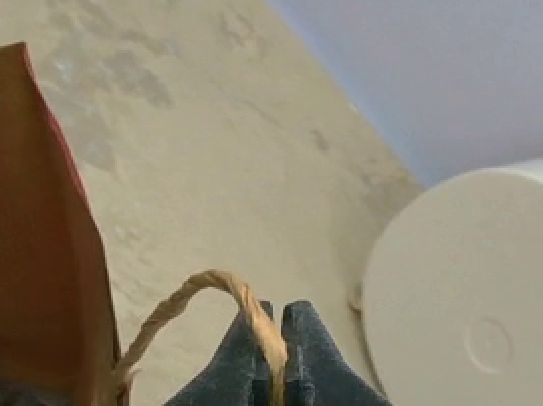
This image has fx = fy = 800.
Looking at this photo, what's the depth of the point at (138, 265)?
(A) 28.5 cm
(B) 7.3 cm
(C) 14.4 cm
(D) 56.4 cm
(D)
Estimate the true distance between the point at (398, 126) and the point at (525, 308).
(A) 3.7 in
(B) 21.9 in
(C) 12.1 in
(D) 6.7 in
(C)
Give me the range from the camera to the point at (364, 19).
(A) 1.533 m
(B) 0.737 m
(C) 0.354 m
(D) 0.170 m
(B)
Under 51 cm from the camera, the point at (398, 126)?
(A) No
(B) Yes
(A)
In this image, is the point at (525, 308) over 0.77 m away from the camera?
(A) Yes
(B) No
(B)
